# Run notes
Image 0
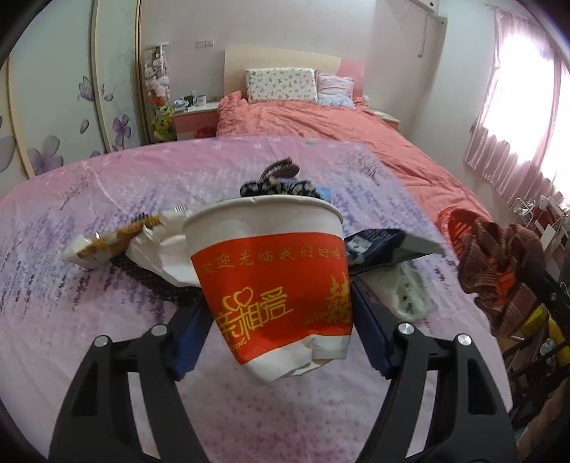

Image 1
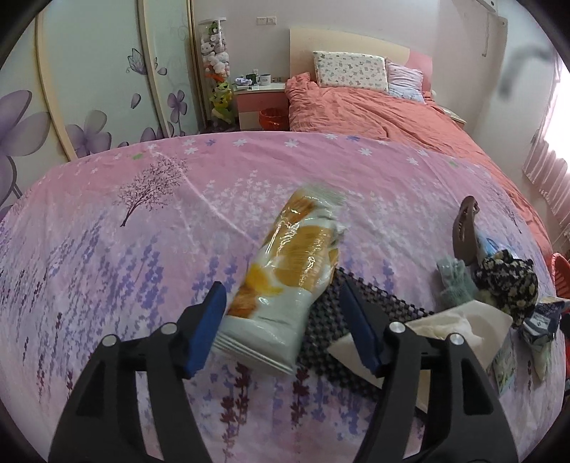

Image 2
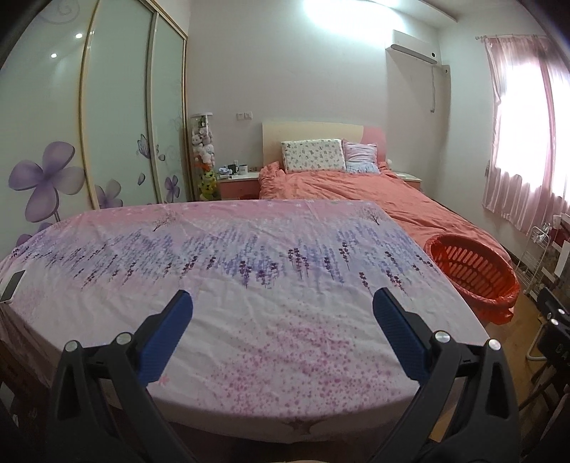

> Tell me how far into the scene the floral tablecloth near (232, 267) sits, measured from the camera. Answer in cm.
approx. 36.0 cm
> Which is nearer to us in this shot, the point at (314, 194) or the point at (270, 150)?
the point at (314, 194)
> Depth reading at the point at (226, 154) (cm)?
approx. 238.8 cm
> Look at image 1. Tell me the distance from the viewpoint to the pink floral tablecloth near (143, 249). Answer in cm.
approx. 18.3 cm
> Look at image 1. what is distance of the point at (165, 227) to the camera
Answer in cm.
approx. 20.1 cm
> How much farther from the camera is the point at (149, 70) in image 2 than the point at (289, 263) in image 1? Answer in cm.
101.3 cm
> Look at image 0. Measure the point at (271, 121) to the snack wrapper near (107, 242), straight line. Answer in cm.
approx. 139.2 cm
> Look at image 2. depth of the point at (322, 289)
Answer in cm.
approx. 31.1 cm
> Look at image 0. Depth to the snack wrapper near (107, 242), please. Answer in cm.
approx. 16.6 cm
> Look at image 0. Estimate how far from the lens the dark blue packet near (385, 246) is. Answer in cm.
approx. 17.7 cm
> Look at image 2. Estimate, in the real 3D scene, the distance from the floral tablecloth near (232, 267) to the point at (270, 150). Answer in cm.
approx. 218.9 cm
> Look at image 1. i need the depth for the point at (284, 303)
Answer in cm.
approx. 11.3 cm
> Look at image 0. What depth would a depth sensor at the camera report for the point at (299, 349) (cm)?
approx. 9.2 cm
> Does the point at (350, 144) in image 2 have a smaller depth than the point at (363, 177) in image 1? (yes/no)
no
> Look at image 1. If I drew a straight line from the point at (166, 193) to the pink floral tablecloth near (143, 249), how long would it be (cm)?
approx. 8.4 cm
